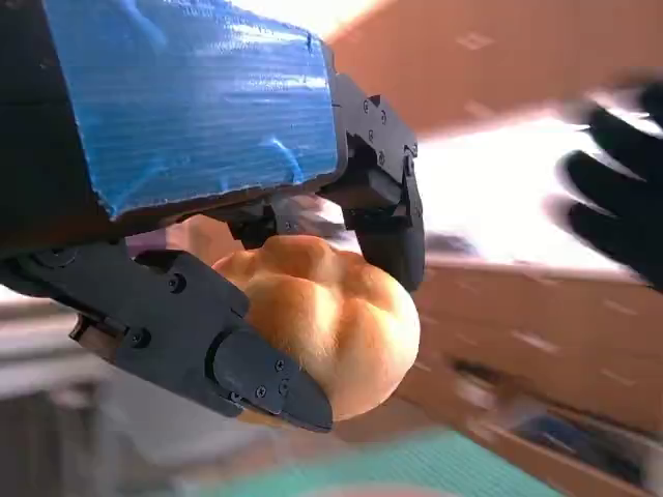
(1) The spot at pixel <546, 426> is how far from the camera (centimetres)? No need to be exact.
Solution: approx. 172 cm
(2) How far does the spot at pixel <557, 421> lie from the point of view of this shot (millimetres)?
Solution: approx. 1757 mm
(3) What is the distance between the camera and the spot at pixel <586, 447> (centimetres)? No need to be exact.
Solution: approx. 155 cm
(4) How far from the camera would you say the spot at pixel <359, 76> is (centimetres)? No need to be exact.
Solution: approx. 298 cm
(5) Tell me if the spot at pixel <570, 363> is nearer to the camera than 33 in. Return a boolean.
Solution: false
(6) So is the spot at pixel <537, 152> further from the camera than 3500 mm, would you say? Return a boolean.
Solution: false
